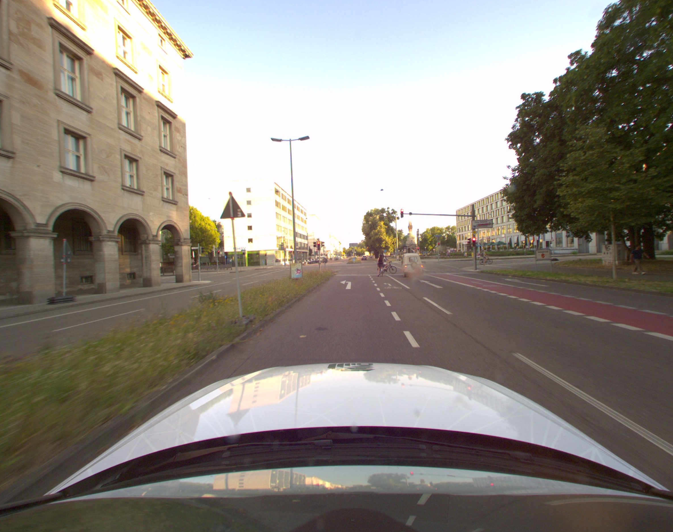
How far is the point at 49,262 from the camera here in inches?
550

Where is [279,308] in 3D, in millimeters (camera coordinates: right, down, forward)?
(-1564, 1157, 7834)

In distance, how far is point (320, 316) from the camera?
283 inches

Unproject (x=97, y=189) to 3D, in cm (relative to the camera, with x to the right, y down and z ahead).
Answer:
(-1373, -438, 1642)

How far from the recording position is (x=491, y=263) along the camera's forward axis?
34764mm

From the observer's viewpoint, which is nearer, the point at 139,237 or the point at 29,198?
the point at 29,198

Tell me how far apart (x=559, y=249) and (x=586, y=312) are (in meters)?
74.8

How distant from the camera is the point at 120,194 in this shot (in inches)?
712

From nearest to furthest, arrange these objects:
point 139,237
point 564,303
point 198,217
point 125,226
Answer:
point 564,303 < point 139,237 < point 125,226 < point 198,217

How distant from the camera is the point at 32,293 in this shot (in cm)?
1331

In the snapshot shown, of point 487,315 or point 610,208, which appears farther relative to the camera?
point 610,208

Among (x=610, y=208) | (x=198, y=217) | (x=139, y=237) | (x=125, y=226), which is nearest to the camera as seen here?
(x=610, y=208)

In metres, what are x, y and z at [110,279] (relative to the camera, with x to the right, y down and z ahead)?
(-13.52, 0.76, 17.23)

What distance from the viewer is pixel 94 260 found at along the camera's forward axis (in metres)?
16.9

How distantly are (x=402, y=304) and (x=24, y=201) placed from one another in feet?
56.3

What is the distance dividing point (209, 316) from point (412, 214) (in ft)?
77.8

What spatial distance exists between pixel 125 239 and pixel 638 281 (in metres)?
32.4

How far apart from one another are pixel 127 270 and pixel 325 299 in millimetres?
20679

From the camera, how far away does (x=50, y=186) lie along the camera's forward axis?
1402 cm

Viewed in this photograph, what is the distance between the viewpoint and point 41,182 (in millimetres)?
13670

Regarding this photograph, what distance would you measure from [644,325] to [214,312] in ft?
30.7

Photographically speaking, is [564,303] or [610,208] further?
[610,208]

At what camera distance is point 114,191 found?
17.6 metres
